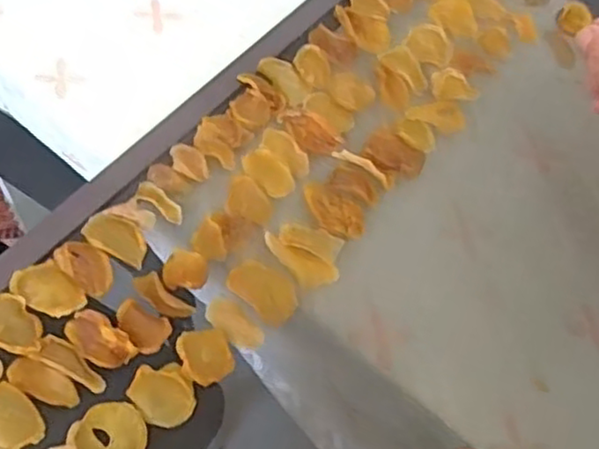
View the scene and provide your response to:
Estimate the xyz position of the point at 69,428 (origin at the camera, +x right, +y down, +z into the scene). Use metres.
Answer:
(-0.110, 0.097, 0.328)

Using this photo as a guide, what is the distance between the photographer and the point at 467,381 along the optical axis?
1.174 ft

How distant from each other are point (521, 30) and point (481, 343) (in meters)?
0.20

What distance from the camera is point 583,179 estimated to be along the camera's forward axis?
1.424 feet

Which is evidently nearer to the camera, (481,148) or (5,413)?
(5,413)

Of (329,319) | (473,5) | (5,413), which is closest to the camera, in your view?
(5,413)

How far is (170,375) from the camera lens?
1.126ft

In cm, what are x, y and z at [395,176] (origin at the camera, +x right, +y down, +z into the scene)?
(5.5, -2.8, 39.7)

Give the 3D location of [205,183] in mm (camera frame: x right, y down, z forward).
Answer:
(-53, -23, 389)

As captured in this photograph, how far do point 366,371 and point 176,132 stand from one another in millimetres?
173

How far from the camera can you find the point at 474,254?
1.307 feet

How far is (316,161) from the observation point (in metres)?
0.40

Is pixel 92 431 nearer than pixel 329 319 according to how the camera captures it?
Yes

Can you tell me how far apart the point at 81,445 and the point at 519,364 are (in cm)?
22.5

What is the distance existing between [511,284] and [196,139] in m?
0.20

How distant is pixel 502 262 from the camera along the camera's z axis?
398 millimetres

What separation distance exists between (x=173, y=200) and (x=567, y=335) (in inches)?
9.04

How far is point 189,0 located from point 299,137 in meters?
0.16

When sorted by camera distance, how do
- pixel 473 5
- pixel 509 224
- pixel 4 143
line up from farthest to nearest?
1. pixel 4 143
2. pixel 473 5
3. pixel 509 224

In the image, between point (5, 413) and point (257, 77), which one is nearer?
point (5, 413)

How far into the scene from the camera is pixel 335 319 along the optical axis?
372 mm

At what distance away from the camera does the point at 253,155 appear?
1.295ft

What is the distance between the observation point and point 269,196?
0.39 meters
